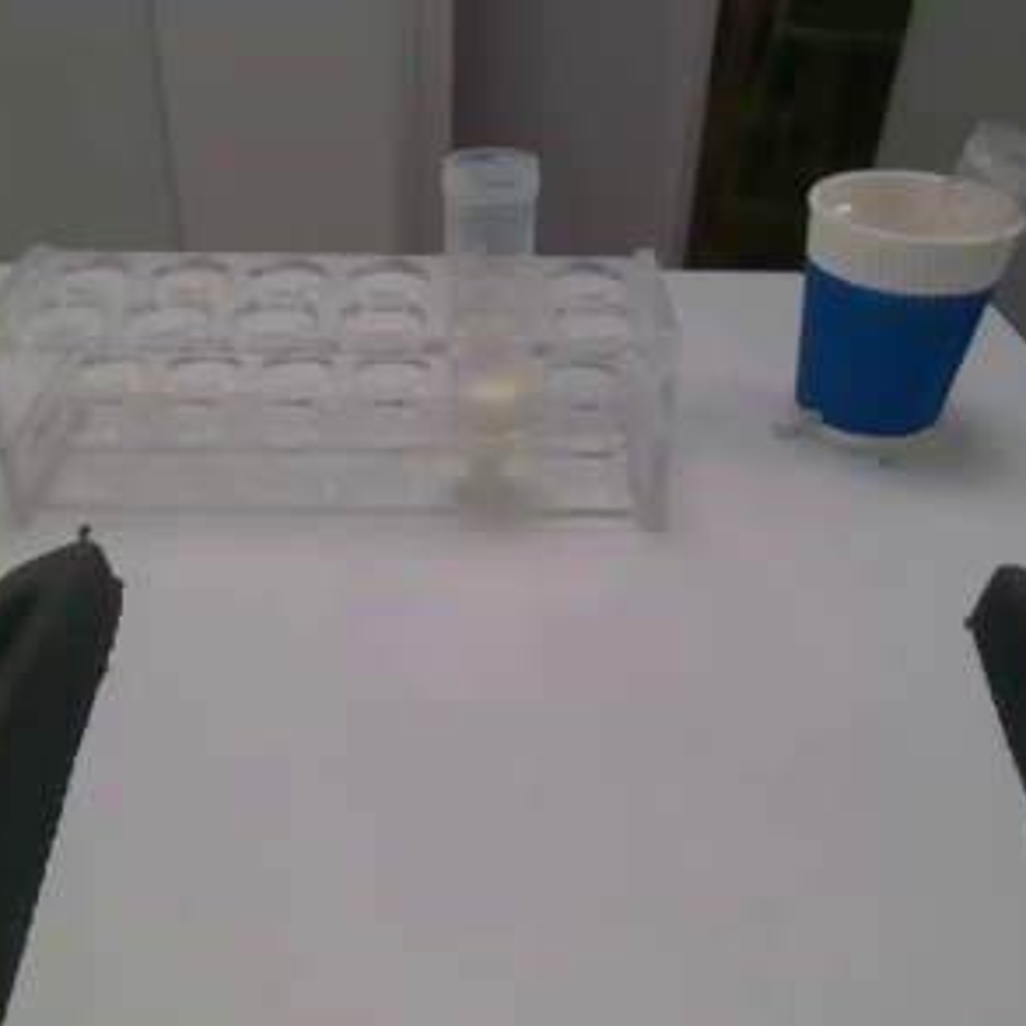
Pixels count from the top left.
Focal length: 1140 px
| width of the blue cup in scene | 6.1 cm. |
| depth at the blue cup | 43.5 cm. |
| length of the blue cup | 10.2 cm. |
